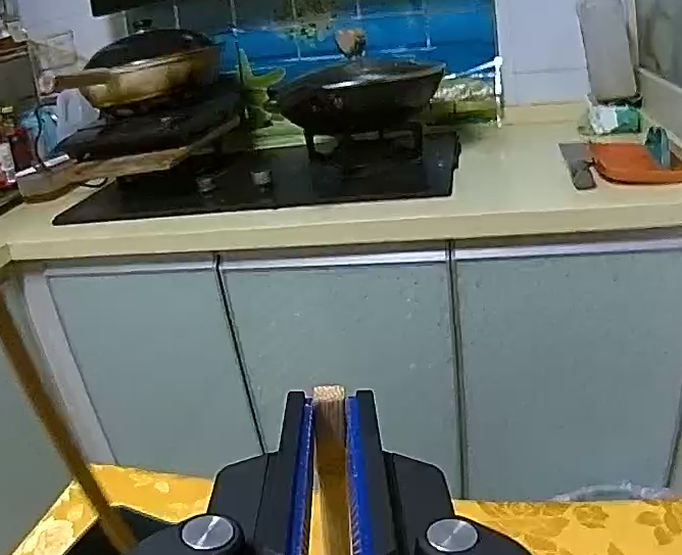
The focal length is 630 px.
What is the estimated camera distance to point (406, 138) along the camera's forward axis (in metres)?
1.232

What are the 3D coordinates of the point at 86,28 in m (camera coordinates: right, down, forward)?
(-0.651, -0.635, 1.427)

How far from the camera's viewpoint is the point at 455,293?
0.918 meters

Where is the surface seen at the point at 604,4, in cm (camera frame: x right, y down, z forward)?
(51.7, -52.6, 106.6)

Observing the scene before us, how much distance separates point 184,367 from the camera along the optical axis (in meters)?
1.092

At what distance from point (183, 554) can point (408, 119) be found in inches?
42.50

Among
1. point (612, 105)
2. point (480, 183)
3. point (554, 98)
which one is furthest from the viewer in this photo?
point (554, 98)

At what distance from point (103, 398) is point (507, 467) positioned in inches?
30.82

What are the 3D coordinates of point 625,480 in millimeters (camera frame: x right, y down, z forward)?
(510, 367, 1007)

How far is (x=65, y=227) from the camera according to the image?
3.540 ft

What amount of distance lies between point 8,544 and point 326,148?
3.317 feet

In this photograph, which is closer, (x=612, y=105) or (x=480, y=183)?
(x=480, y=183)

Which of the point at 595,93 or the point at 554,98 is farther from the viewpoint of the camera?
the point at 554,98

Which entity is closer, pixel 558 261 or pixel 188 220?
pixel 558 261

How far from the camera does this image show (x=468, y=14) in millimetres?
1249

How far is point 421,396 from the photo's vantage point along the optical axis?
1009 millimetres

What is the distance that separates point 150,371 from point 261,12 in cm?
82.4

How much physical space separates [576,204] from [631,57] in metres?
0.489

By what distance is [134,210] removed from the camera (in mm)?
1090

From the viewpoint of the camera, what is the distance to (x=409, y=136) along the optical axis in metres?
1.228

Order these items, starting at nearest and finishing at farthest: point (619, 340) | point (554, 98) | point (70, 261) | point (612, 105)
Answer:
1. point (619, 340)
2. point (70, 261)
3. point (612, 105)
4. point (554, 98)

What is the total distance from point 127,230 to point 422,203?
0.488 metres

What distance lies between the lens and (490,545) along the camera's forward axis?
0.246 feet
